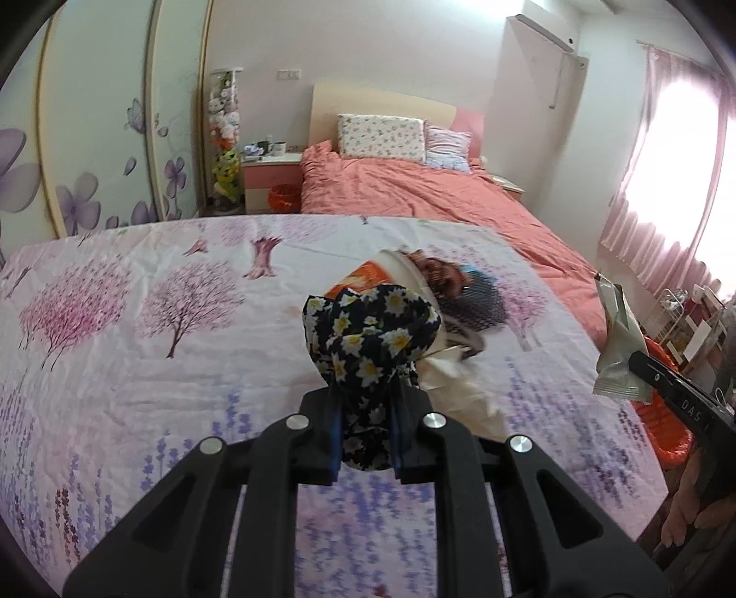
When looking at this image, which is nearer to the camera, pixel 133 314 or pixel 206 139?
pixel 133 314

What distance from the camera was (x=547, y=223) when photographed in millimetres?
2629

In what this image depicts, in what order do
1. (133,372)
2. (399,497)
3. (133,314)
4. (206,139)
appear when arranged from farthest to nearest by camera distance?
(206,139) > (133,314) > (133,372) > (399,497)

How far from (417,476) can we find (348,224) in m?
0.41

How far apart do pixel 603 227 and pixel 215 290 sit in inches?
117.81

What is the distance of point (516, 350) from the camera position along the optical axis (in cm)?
27.8

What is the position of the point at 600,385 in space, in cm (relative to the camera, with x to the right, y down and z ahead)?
(20.3, 7.4, 17.6)

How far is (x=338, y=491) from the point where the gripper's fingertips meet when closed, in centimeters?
9.6

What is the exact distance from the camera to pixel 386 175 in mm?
1565

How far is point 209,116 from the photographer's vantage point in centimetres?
144.9

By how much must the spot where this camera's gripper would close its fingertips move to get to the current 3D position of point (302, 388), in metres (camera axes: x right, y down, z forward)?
(-0.051, 0.035, 0.083)

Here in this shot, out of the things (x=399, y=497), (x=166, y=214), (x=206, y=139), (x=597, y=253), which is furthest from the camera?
(x=597, y=253)

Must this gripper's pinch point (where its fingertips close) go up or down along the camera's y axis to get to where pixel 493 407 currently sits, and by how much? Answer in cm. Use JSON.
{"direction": "down", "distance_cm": 4.1}

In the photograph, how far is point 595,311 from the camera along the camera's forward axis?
0.83 meters

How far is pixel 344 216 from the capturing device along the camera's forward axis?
463 millimetres

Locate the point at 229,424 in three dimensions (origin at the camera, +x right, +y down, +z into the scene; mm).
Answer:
(-102, 91, 177)

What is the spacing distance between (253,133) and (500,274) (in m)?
2.13

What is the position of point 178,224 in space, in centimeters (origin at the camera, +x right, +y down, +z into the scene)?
(-31.4, -12.6, 38.4)

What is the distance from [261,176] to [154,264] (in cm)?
167.6

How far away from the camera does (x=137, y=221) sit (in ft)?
3.36

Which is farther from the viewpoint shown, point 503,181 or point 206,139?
point 503,181

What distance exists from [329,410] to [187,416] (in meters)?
0.17

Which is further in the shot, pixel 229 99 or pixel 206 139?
pixel 206 139

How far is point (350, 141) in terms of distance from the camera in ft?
5.72

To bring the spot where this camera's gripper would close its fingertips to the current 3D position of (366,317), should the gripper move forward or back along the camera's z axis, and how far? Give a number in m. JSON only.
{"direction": "back", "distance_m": 0.021}

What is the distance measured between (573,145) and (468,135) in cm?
132.6

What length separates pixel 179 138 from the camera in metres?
1.28
